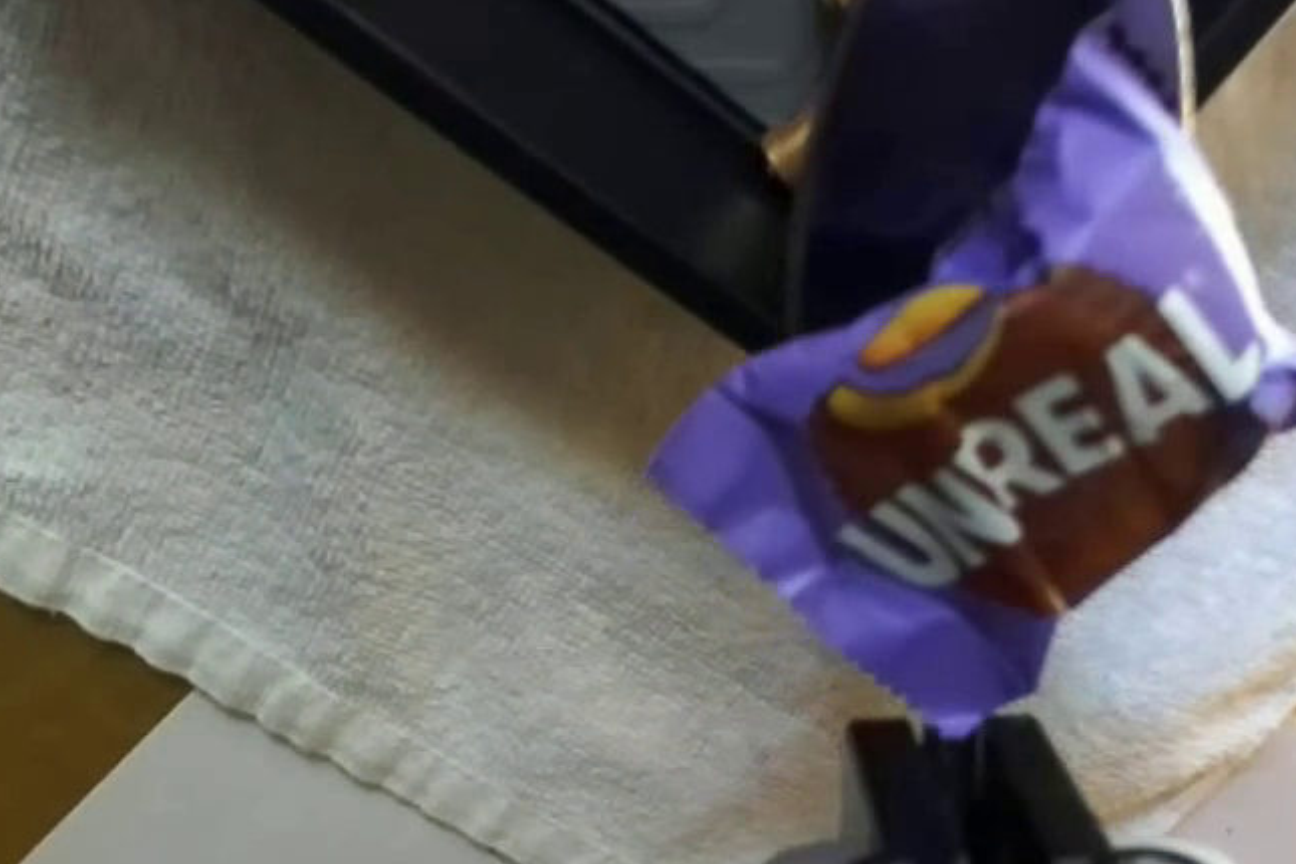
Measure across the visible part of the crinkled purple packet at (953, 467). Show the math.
True span ≈ 5.5 cm
Edge pixels: (800, 614), (1226, 208)
Span in the image = √((1226 − 800)² + (614 − 208)²) = 588 px
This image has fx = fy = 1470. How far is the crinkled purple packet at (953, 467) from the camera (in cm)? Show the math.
Distance = focal length × true span ÷ span in the image = 1470 × 5.5 ÷ 588 = 13.8 cm
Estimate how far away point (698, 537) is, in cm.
26.5
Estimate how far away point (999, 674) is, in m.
0.150
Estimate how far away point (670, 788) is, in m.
0.294
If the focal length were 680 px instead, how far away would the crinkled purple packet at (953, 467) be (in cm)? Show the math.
Distance = focal length × true span ÷ span in the image = 680 × 5.5 ÷ 588 = 6.4 cm
